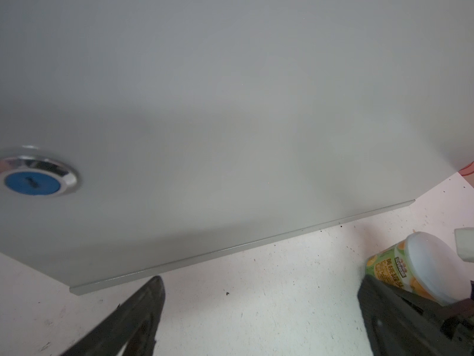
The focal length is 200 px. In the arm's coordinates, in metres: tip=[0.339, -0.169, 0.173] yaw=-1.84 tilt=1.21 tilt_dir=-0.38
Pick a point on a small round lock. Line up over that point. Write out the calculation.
Small round lock: at (33, 176)
Spot straight below the gripper: (216, 332)
Gap right in the image ≈ -0.099 m
Gap up in the image ≈ 0.029 m
Image right, in the arm's axes = (cos(yaw), sin(yaw)) = (cos(-1.84), sin(-1.84)) = (-0.266, -0.964)
Image up, in the arm's axes = (-sin(yaw), cos(yaw)) = (0.964, -0.266)
Move = gap right * image right + gap up * image up = -0.099 * (-0.266, -0.964) + 0.029 * (0.964, -0.266) = (0.054, 0.088) m
Goal = tip + move = (0.339, -0.169) + (0.054, 0.088) = (0.393, -0.081) m
Distance to move = sqrt(0.054^2 + 0.088^2) = 0.103 m
Already lined up (within 0.02 m)? 0.103 >= 0.02, so no
